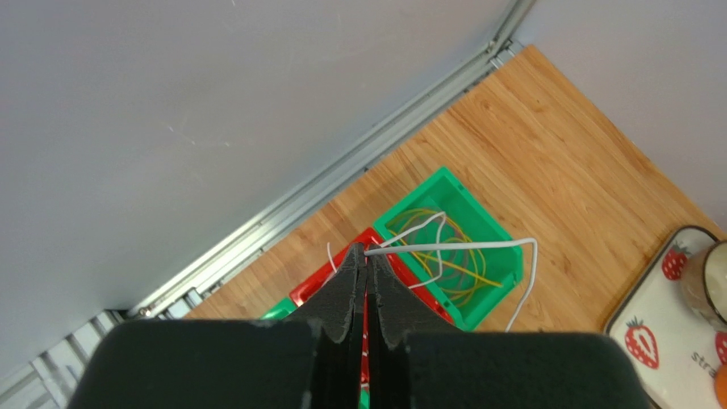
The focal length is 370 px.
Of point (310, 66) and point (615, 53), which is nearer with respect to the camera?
point (310, 66)

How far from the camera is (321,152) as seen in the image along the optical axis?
524 mm

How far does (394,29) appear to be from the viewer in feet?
1.255

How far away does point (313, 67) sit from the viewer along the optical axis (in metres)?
0.335

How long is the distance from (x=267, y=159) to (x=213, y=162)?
82 mm

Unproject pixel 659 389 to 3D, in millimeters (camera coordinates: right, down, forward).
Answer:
(392, 246, 492)

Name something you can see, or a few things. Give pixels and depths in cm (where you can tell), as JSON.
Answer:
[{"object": "yellow cable", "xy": [461, 268]}, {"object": "white cable", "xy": [461, 246]}, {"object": "green bin", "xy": [495, 286], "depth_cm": 46.7}]

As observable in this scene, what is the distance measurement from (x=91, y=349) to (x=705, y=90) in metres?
0.828

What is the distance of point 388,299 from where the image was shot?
0.090 m

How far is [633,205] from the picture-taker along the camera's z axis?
1.857ft

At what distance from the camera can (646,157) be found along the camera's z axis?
59.1 cm

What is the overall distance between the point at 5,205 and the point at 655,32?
0.681 meters

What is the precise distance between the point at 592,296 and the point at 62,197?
609 mm

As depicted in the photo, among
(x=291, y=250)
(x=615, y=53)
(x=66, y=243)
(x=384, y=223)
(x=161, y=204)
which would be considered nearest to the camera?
(x=66, y=243)

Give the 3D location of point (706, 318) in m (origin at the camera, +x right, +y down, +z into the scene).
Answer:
(0.442, 0.144, 0.477)

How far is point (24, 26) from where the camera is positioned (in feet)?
0.517

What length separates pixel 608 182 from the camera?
57.2cm

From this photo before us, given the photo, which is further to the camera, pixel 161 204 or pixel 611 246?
pixel 611 246
